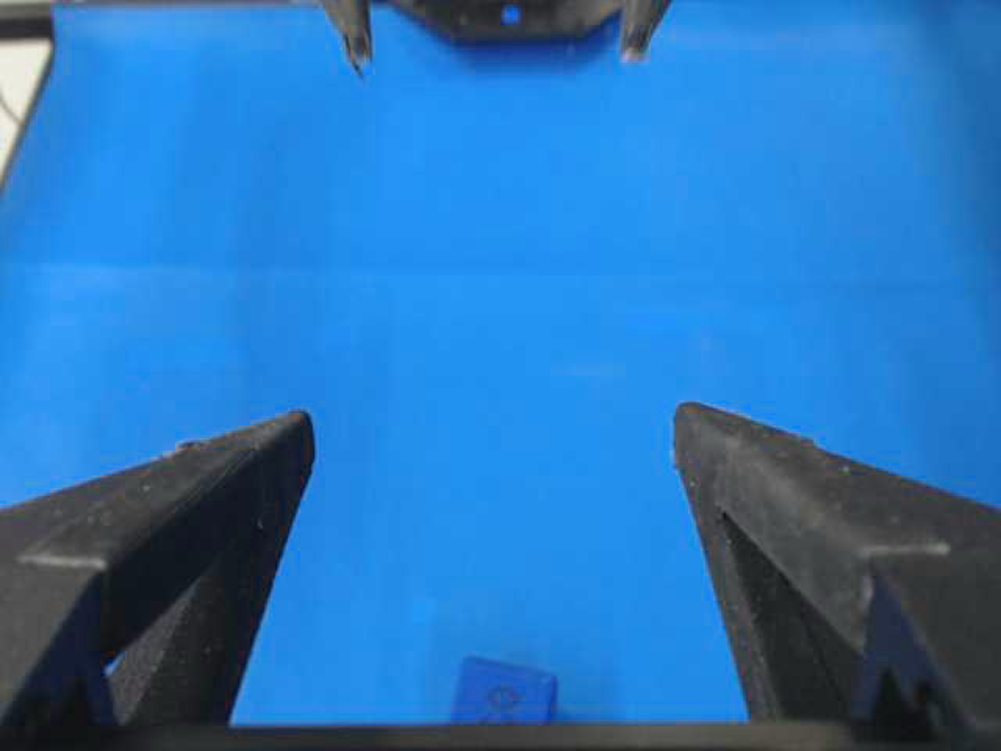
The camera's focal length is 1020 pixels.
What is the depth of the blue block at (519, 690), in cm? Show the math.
Real span: about 3.8 cm
Endpoints: (457, 690), (556, 690)
Apparent span = 556 - 457 = 99 px
Depth = focal length * real span / apparent span = 1020 * 3.8 / 99 = 39.2 cm
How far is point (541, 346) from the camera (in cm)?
53.7
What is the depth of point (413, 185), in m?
0.602
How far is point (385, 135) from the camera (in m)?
0.625
